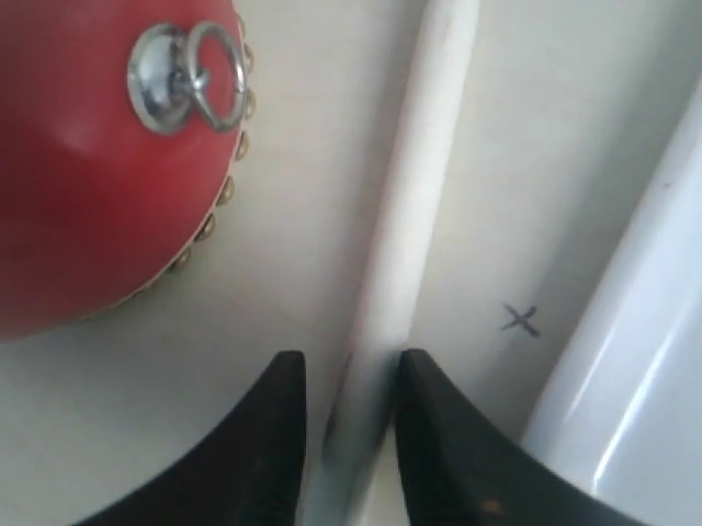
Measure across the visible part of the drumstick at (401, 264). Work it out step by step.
Real span ≈ 1.4 cm
Endpoints: (368, 257), (423, 270)
Span in the image = √((423 - 368)² + (270 - 257)²) = 57 px
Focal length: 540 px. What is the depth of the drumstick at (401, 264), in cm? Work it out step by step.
Distance = focal length × real span / span in the image = 540 × 1.4 / 57 = 13.3 cm
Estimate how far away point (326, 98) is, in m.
0.16
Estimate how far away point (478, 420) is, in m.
0.09
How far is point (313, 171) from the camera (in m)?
0.16
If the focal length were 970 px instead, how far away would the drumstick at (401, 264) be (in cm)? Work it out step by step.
Distance = focal length × real span / span in the image = 970 × 1.4 / 57 = 23.8 cm
